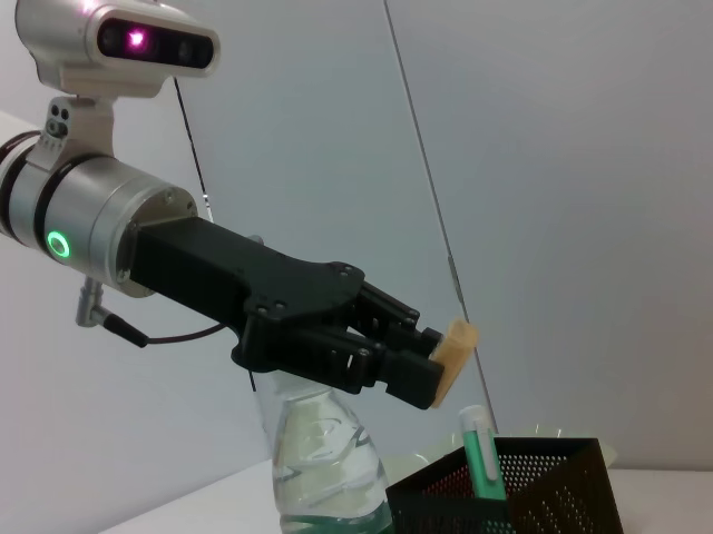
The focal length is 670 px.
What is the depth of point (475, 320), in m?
0.666
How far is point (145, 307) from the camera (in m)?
0.893
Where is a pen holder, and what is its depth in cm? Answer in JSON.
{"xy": [558, 486], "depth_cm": 28.2}
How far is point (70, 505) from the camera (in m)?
0.805
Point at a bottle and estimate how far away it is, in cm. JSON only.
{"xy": [330, 483], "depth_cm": 33.4}
